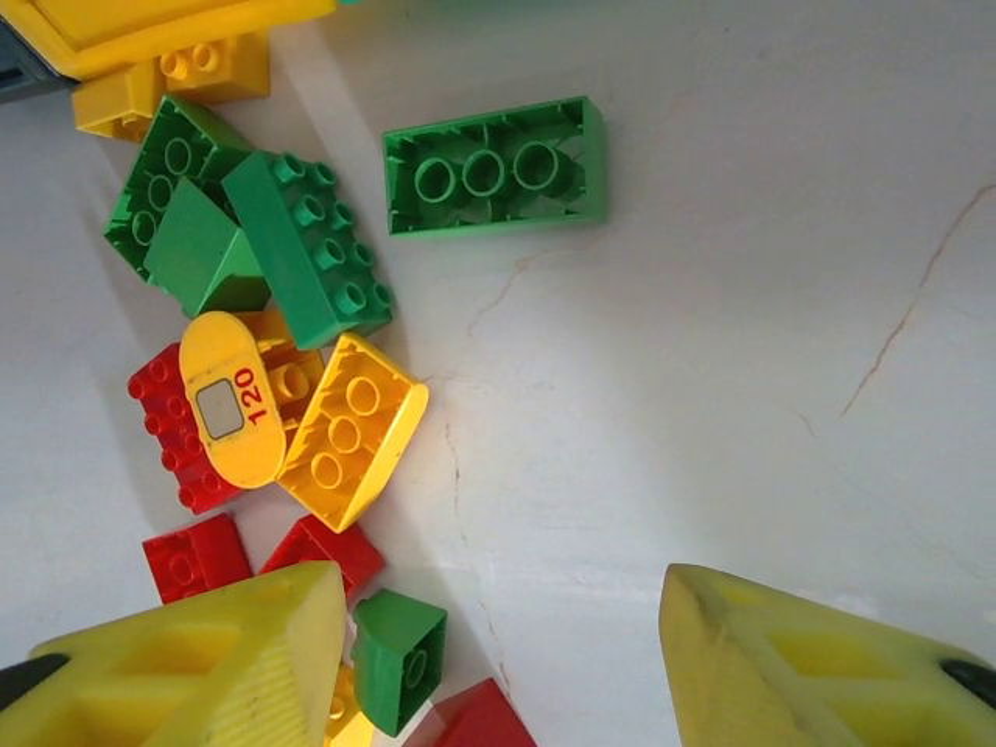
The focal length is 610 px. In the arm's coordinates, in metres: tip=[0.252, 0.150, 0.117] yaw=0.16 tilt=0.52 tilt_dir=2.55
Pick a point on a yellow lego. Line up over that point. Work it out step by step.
Yellow lego: pixel (364, 413)
Spot straight below the gripper: (632, 445)
Error right in the image ≈ -0.084 m
Error up in the image ≈ 0.006 m
Image right, in the arm's axes = (cos(yaw), sin(yaw)) = (cos(0.16), sin(0.16)) = (0.987, 0.159)
Image up, in the arm's axes = (-sin(yaw), cos(yaw)) = (-0.159, 0.987)
Move = error right · image right + error up · image up = -0.084 · (0.987, 0.159) + 0.006 · (-0.159, 0.987) = (-0.084, -0.007) m
Target = tip + move = (0.252, 0.150) + (-0.084, -0.007) = (0.168, 0.143) m
Distance to move = √((-0.084)² + (-0.007)²) = 0.084 m
Lined up to begin with (within 0.02 m)? 0.084 ≥ 0.02, so no
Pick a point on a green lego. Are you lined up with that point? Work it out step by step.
Green lego: pixel (523, 167)
Spot straight below the gripper: (632, 445)
Error right in the image ≈ -0.029 m
Error up in the image ≈ 0.082 m
Image right, in the arm's axes = (cos(yaw), sin(yaw)) = (cos(0.16), sin(0.16)) = (0.987, 0.159)
Image up, in the arm's axes = (-sin(yaw), cos(yaw)) = (-0.159, 0.987)
Move = error right · image right + error up · image up = -0.029 · (0.987, 0.159) + 0.082 · (-0.159, 0.987) = (-0.042, 0.076) m
Target = tip + move = (0.252, 0.150) + (-0.042, 0.076) = (0.210, 0.226) m
Distance to move = √((-0.042)² + 0.076²) = 0.087 m
Lined up (within 0.02 m)? 0.087 ≥ 0.02, so no
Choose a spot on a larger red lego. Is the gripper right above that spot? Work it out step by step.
Larger red lego: pixel (157, 382)
Spot straight below the gripper: (632, 445)
Error right in the image ≈ -0.178 m
Error up in the image ≈ 0.012 m
Image right, in the arm's axes = (cos(yaw), sin(yaw)) = (cos(0.16), sin(0.16)) = (0.987, 0.159)
Image up, in the arm's axes = (-sin(yaw), cos(yaw)) = (-0.159, 0.987)
Move = error right · image right + error up · image up = -0.178 · (0.987, 0.159) + 0.012 · (-0.159, 0.987) = (-0.178, -0.016) m
Target = tip + move = (0.252, 0.150) + (-0.178, -0.016) = (0.074, 0.134) m
Distance to move = √((-0.178)² + (-0.016)²) = 0.179 m
Lined up (within 0.02 m)? 0.179 ≥ 0.02, so no
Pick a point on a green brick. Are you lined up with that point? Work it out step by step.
Green brick: pixel (399, 629)
Spot straight below the gripper: (632, 445)
Error right in the image ≈ -0.074 m
Error up in the image ≈ -0.069 m
Image right, in the arm's axes = (cos(yaw), sin(yaw)) = (cos(0.16), sin(0.16)) = (0.987, 0.159)
Image up, in the arm's axes = (-sin(yaw), cos(yaw)) = (-0.159, 0.987)
Move = error right · image right + error up · image up = -0.074 · (0.987, 0.159) + (-0.069) · (-0.159, 0.987) = (-0.062, -0.080) m
Target = tip + move = (0.252, 0.150) + (-0.062, -0.080) = (0.190, 0.070) m
Distance to move = √((-0.062)² + (-0.080)²) = 0.101 m
Lined up (within 0.02 m)? 0.101 ≥ 0.02, so no
